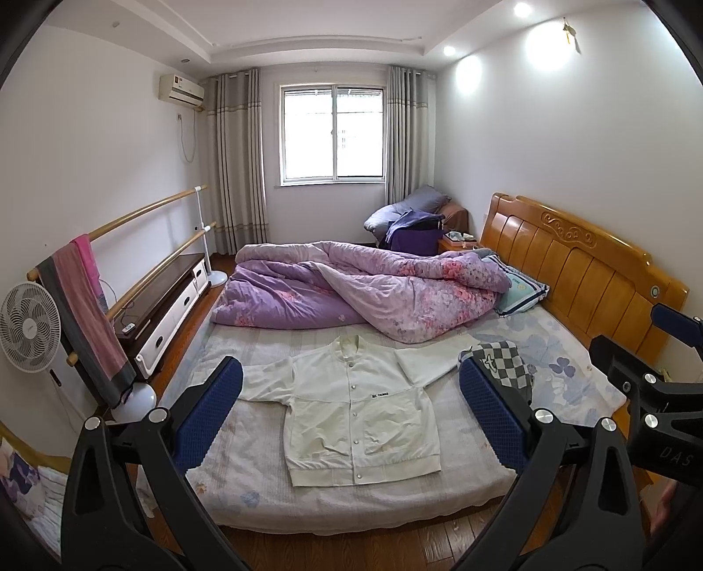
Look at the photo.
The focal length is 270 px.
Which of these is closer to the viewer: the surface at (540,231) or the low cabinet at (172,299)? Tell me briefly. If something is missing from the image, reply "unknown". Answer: The surface at (540,231) sits closer.
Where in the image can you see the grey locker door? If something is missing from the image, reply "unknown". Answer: unknown
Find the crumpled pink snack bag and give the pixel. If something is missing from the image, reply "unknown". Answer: unknown
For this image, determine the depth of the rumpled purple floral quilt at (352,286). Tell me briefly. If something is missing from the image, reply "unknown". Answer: About 1.38 m.
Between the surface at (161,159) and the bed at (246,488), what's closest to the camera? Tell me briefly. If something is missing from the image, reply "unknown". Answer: The bed at (246,488) sits closer.
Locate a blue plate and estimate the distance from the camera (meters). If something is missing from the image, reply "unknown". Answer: unknown
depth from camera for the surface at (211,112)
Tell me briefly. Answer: About 2.63 m.
